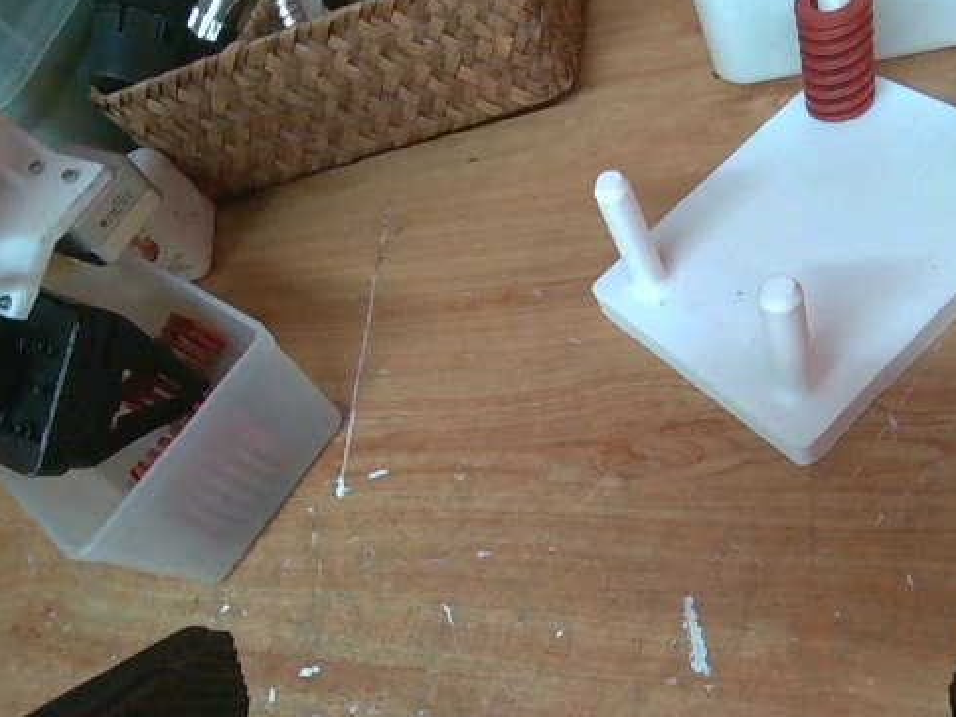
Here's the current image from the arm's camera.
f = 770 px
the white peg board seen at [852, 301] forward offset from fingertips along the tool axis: 21 cm
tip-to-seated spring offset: right 9 cm; up 6 cm; forward 26 cm
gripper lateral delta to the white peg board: right 9 cm
